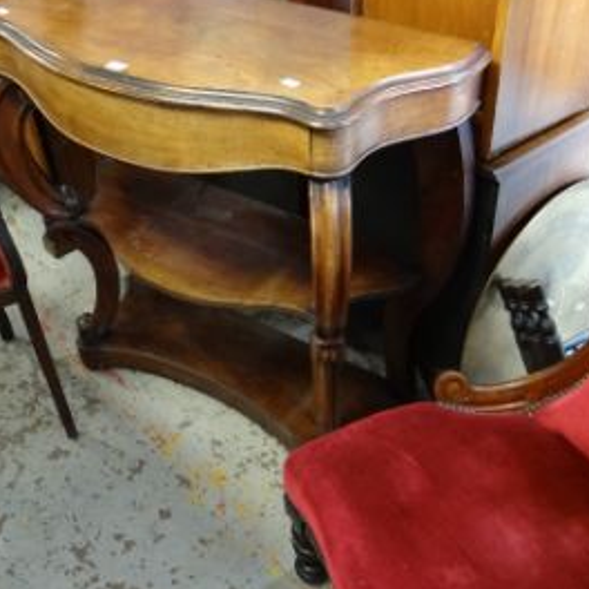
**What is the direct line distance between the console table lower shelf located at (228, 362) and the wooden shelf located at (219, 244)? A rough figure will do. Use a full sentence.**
The wooden shelf located at (219, 244) lies at a distance from the console table lower shelf located at (228, 362) of about 0.3m.

